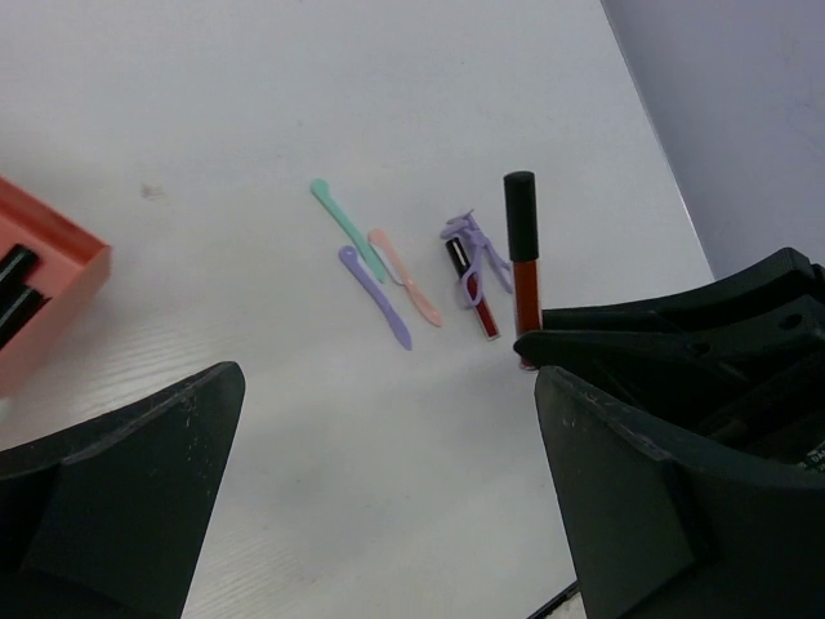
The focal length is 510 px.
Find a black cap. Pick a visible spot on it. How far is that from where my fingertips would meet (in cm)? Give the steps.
Where the fingertips would meet: pixel (388, 375), depth ≈ 14.9 cm
Black cap: pixel (520, 183), depth ≈ 21.3 cm
Forward = object depth − fingertip depth = 21.3 − 14.9 = 6.4 cm
Right of the fingertips ≈ 5.3 cm
Down from the fingertips ≈ -7.4 cm
Straight-line distance = √(forward² + right² + down²) = √(6.4² + 5.3² + (-7.4)²) = 11.1 cm
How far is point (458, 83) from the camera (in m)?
0.530
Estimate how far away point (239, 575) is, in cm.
35.0
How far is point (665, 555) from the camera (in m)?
0.076
